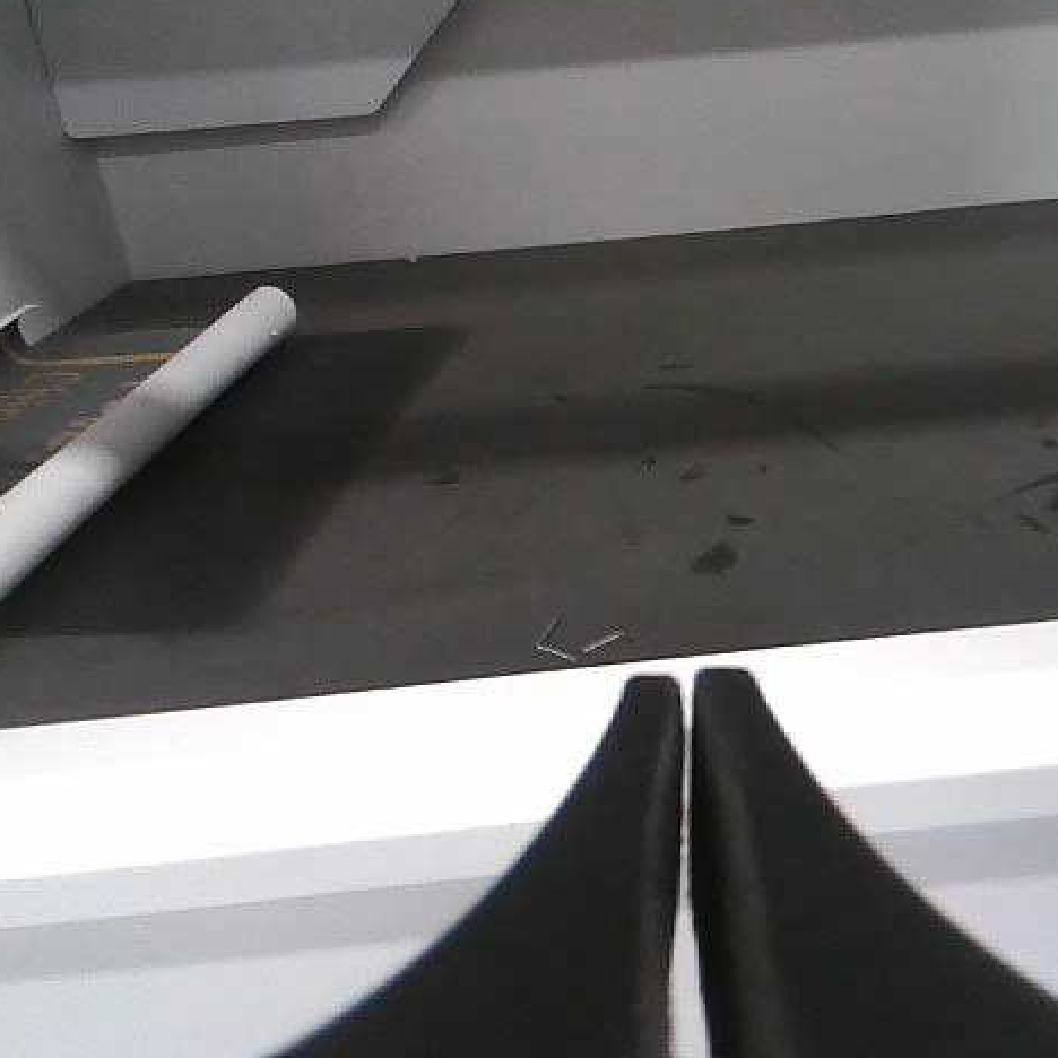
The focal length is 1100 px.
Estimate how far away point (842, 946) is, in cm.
6.8
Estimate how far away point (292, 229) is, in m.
1.016
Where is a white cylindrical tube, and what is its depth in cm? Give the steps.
Location: (82, 475)
Opposite edges: (104, 416), (146, 460)
Apparent span = sqrt((146 - 104)^2 + (460 - 416)^2) = 61 px
Physical span: about 3.0 cm
Depth = focal length * physical span / apparent span = 1100 * 3.0 / 61 = 54.1 cm
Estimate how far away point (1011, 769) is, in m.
0.318
